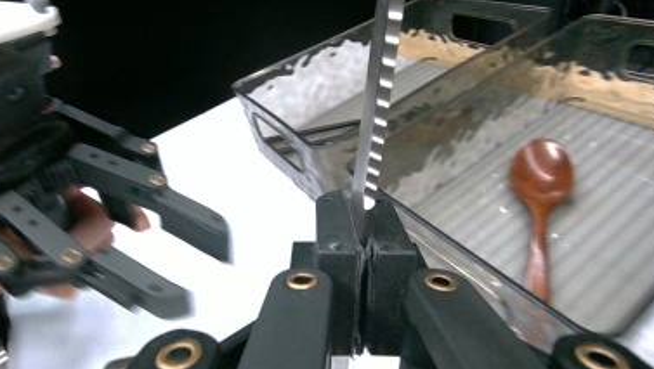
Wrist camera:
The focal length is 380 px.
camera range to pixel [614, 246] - 9.4 inches
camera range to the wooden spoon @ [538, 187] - 10.5 inches
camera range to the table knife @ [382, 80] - 3.0 inches
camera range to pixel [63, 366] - 10.0 inches
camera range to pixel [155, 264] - 12.3 inches
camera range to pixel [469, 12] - 16.2 inches
